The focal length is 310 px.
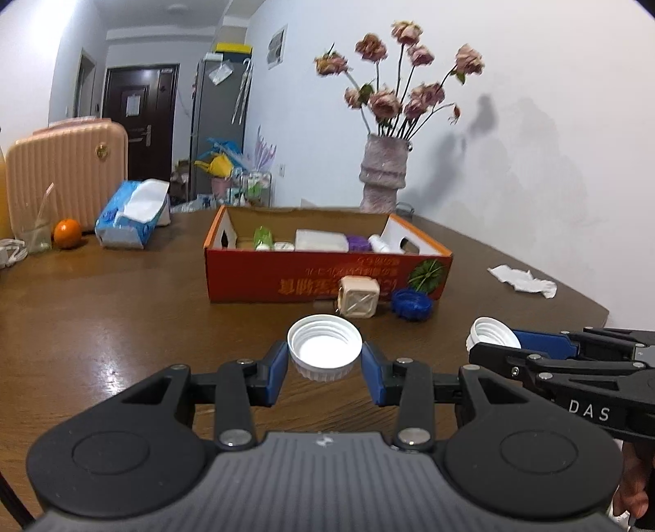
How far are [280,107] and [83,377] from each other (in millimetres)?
2259

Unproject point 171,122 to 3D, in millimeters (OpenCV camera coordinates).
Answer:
(-2328, -2251, 3763)

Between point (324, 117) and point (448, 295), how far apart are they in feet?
4.50

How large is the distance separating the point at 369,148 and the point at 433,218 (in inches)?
12.48

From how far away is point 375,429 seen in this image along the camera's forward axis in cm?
21.3

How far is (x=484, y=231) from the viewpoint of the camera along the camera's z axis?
776 mm

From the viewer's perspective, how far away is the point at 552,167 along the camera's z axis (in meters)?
0.56

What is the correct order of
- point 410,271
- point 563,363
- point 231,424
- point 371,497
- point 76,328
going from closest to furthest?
point 371,497 → point 231,424 → point 563,363 → point 76,328 → point 410,271

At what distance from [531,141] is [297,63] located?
168.8 cm

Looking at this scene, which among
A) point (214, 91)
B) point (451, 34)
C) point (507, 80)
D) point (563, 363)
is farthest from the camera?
point (214, 91)

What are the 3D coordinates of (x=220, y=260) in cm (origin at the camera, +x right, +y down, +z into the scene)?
(-11.8, -1.4, 32.9)

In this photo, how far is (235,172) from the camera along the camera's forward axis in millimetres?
2351

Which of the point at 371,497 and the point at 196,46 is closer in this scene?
the point at 371,497

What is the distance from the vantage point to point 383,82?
3.412 feet

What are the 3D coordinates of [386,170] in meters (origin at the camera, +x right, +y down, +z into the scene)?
(0.162, -0.278, 0.789)

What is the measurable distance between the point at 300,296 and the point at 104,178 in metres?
0.49

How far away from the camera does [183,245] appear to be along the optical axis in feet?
1.66

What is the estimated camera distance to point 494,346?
0.519 ft

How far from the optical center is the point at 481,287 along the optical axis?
48.8cm

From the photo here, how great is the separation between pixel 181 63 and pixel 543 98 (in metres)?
4.76

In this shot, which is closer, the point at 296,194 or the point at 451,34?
the point at 451,34

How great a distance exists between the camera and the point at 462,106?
75.9cm

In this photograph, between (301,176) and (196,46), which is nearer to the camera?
(301,176)
